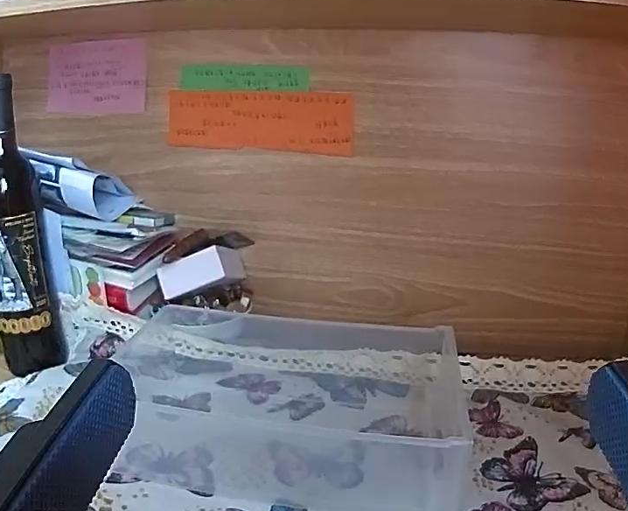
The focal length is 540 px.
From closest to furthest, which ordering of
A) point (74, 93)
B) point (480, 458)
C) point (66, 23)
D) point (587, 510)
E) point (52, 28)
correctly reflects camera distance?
point (587, 510), point (480, 458), point (66, 23), point (52, 28), point (74, 93)

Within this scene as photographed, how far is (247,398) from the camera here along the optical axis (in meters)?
0.47

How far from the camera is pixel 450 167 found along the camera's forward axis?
52.4 cm

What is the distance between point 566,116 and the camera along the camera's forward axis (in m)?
0.48

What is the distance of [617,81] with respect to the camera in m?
0.45

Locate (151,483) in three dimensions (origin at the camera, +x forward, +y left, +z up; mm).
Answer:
(354, 119, -164)

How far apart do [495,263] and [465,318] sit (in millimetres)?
68

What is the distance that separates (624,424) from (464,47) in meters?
0.47

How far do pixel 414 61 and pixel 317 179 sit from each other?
15.6 centimetres

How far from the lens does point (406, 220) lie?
1.804 feet

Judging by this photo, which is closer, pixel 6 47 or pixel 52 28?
pixel 52 28

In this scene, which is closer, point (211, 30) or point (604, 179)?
point (604, 179)

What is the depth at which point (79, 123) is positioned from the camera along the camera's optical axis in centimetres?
60.0

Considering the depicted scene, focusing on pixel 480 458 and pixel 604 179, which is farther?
pixel 604 179

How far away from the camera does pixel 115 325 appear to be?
0.53 metres

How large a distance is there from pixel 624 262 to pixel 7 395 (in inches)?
24.81

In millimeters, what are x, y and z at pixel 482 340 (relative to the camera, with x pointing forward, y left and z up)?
(568, -183, -95)

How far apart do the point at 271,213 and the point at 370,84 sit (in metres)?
0.17

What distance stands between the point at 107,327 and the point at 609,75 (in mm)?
568

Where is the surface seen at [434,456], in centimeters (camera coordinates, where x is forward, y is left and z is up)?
(30.4, -7.0, -12.2)

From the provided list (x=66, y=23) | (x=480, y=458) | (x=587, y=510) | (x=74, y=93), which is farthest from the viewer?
(x=74, y=93)

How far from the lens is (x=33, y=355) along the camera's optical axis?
47.9 centimetres
